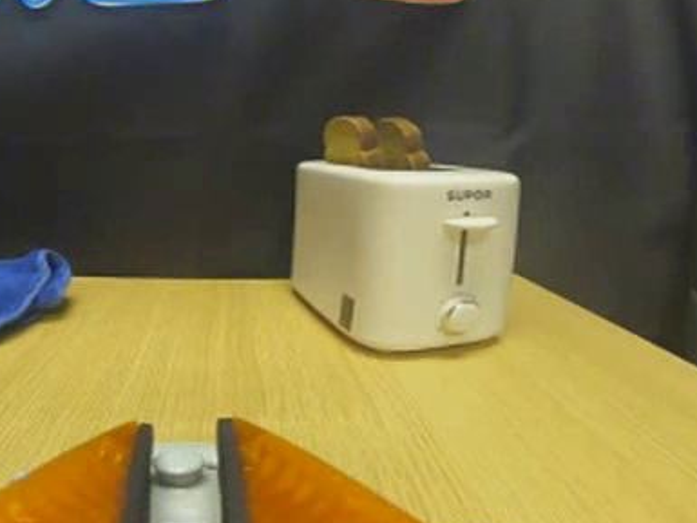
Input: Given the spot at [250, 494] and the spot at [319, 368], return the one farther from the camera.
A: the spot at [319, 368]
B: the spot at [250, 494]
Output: A
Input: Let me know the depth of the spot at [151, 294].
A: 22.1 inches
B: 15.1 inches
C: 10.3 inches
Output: A
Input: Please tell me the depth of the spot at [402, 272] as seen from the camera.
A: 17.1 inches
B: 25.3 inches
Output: A
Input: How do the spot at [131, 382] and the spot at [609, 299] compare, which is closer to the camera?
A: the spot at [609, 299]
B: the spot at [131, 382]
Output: B
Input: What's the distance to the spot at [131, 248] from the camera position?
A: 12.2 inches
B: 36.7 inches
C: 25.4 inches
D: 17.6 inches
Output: C
